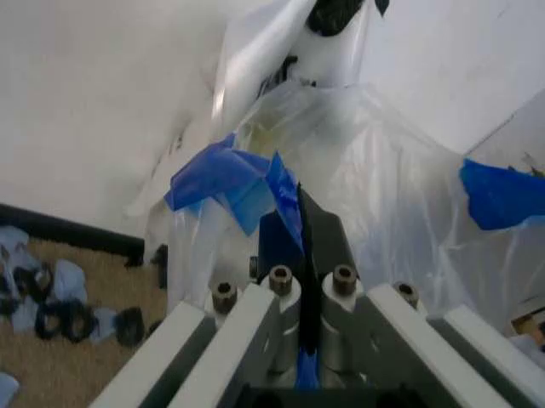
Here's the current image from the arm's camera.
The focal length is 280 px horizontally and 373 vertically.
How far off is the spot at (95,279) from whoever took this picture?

Roughly 53.2 centimeters.

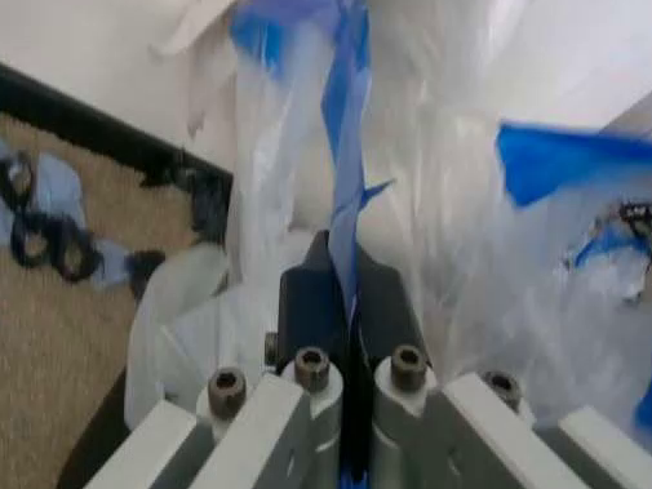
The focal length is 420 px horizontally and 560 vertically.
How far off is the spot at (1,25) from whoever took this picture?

Roughly 39.0 centimeters.

